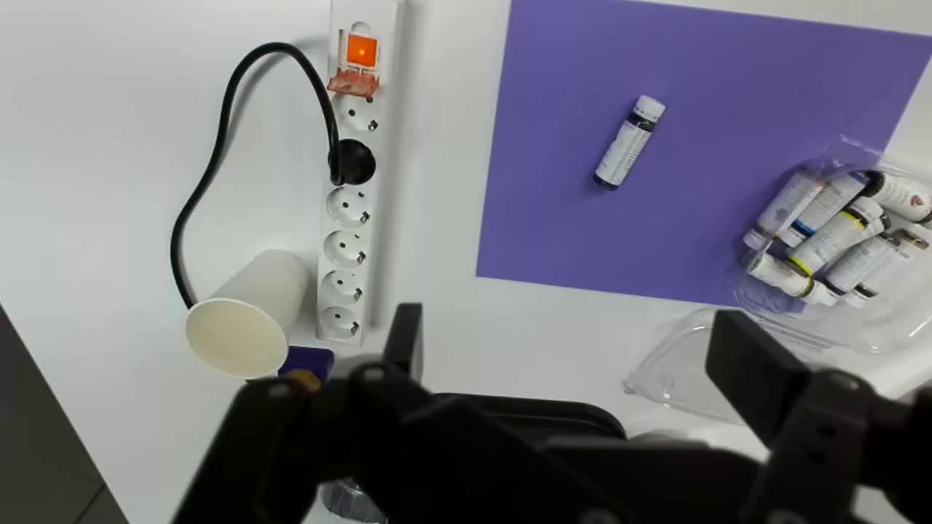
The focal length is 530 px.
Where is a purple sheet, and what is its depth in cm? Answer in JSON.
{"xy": [678, 190], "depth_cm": 47.9}
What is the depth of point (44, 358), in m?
0.63
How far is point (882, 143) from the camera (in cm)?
44.9
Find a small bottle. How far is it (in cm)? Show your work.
Location: (627, 145)
Edges: (603, 185), (654, 99)
Span in the image = √((654 − 603)² + (185 − 99)²) = 100 px
Physical span ≈ 7.7 cm
Depth = focal length × physical span ÷ span in the image = 530 × 7.7 ÷ 100 = 40.8 cm
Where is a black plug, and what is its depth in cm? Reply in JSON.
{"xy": [356, 161], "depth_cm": 44.2}
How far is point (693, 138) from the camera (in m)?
0.46
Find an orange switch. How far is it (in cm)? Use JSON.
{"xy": [362, 51], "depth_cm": 40.4}
